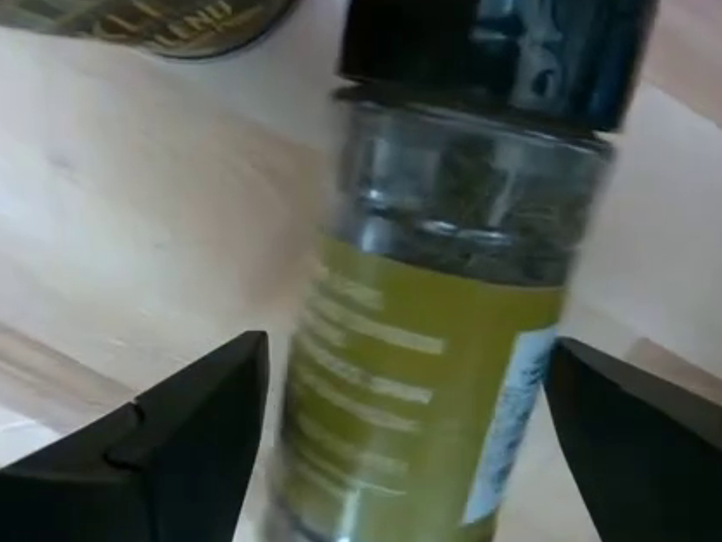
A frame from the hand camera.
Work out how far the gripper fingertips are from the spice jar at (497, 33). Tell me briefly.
The gap is 61 mm.
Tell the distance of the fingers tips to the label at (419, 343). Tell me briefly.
That's about 30 mm.
